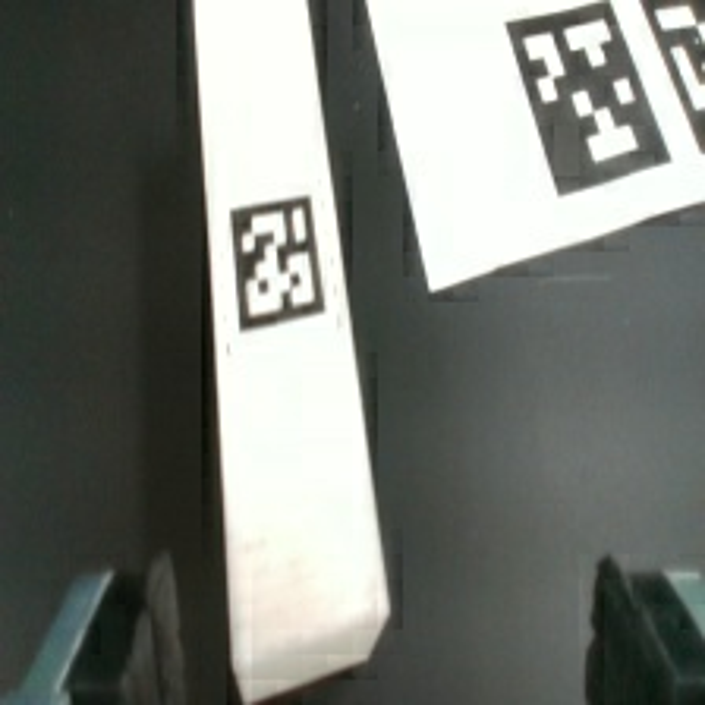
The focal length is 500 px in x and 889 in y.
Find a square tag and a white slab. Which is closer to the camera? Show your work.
Square tag: pixel (596, 124), depth ≈ 18.6 cm
White slab: pixel (306, 586), depth ≈ 9.7 cm
Comparison: 9.7 < 18.6
Closer to the camera: white slab
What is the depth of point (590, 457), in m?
0.15
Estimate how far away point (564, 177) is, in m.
0.18
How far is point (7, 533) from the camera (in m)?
0.12
